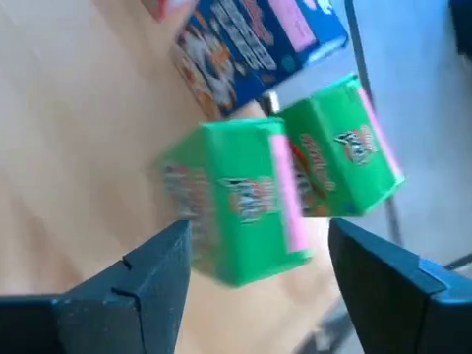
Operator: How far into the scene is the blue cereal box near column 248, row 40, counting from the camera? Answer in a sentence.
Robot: Its depth is about 18.1 centimeters.
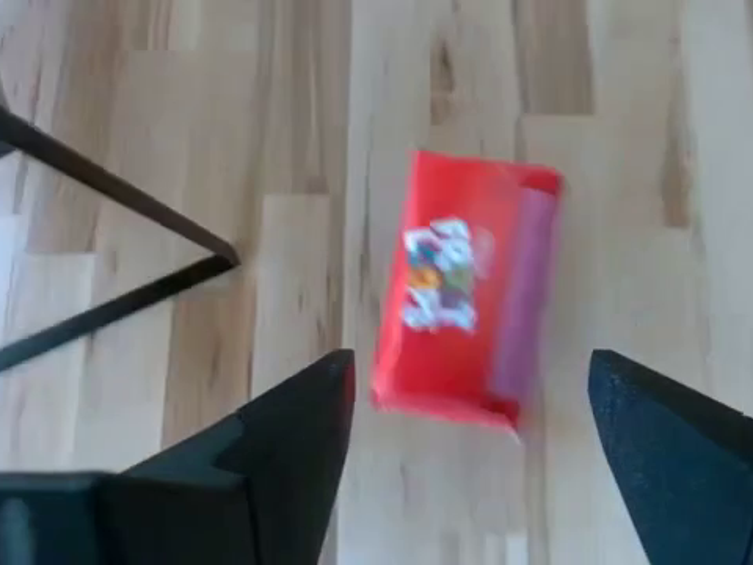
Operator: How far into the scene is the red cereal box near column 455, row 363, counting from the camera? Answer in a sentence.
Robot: Its depth is about 12.5 centimeters.
